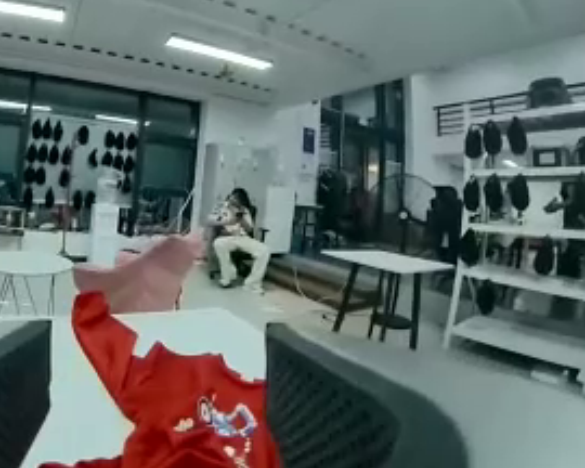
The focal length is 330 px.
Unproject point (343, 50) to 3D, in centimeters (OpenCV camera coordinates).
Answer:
(72.2, -206.9, 365.3)

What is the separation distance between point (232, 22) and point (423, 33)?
80.38 inches

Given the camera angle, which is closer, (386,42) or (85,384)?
(85,384)

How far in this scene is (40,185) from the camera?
3.32m

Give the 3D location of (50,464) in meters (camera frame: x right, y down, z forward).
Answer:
(-0.238, 0.286, 0.279)

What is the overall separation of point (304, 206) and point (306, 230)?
45.8 cm

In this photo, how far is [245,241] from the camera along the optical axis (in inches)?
155.30

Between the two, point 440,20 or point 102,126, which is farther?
point 102,126

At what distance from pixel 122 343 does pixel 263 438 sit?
0.33 m

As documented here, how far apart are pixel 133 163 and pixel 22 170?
157.5 cm

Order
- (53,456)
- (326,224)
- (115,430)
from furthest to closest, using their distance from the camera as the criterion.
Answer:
(326,224) > (115,430) > (53,456)

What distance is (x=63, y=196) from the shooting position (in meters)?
3.56

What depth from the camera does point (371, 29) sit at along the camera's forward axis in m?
3.16

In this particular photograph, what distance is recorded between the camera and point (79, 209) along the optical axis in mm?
3735

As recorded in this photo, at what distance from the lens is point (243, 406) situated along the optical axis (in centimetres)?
49.6

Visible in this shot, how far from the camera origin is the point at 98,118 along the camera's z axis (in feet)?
12.12

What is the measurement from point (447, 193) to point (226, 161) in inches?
107.82

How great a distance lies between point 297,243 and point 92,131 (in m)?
3.84

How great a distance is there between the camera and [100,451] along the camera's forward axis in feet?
1.09

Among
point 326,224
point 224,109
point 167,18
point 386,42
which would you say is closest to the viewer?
point 167,18

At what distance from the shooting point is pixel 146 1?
6.634 ft

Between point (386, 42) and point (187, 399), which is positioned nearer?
point (187, 399)

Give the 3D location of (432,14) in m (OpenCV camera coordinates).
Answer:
(1.487, -1.938, 2.838)
